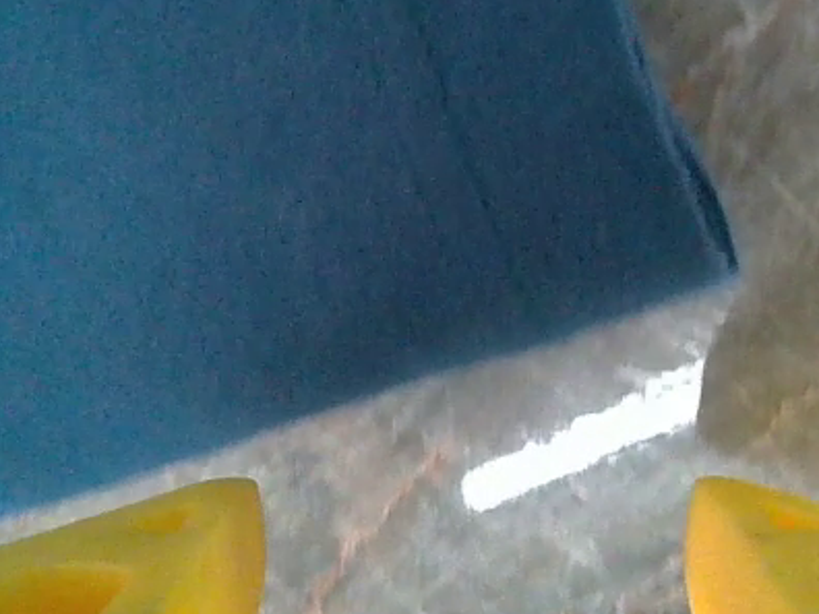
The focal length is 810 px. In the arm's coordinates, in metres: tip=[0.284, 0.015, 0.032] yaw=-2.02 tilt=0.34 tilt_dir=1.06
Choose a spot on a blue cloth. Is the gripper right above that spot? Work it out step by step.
Blue cloth: pixel (230, 104)
Going straight down, the gripper lands at: (517, 426)
Error right in the image ≈ -0.038 m
Error up in the image ≈ 0.042 m
Image right, in the arm's axes = (cos(yaw), sin(yaw)) = (cos(-2.02), sin(-2.02)) = (-0.434, -0.901)
Image up, in the arm's axes = (-sin(yaw), cos(yaw)) = (0.901, -0.434)
Move = error right · image right + error up · image up = -0.038 · (-0.434, -0.901) + 0.042 · (0.901, -0.434) = (0.054, 0.016) m
New position = tip + move = (0.284, 0.015) + (0.054, 0.016) = (0.338, 0.031) m
Length of the move = √(0.054² + 0.016²) = 0.056 m
Lined up (within 0.02 m)? 0.056 ≥ 0.02, so no
